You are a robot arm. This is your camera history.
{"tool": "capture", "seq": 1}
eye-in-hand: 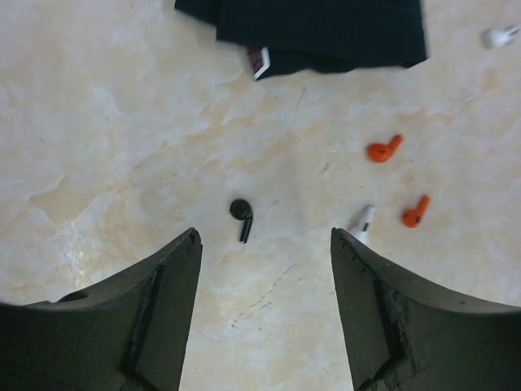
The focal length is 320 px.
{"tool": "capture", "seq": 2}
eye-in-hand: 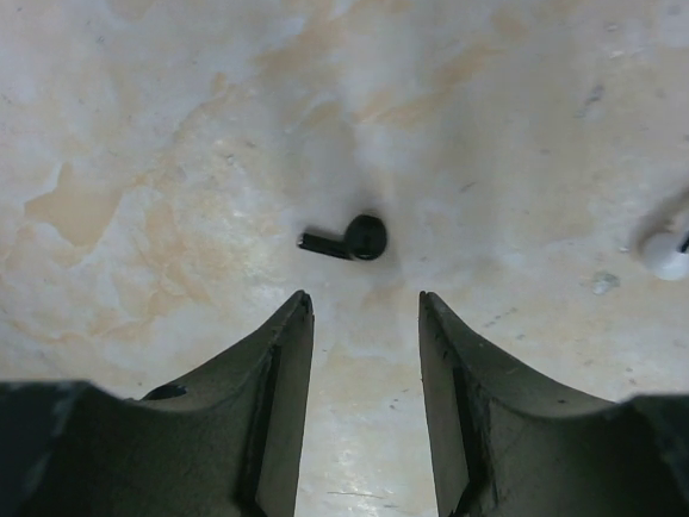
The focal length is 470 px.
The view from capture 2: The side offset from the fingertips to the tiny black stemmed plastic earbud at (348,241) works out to 0.7 cm to the left.
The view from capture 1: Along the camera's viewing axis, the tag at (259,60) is 22.2 cm out.
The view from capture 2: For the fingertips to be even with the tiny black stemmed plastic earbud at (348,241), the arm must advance 2.7 cm.
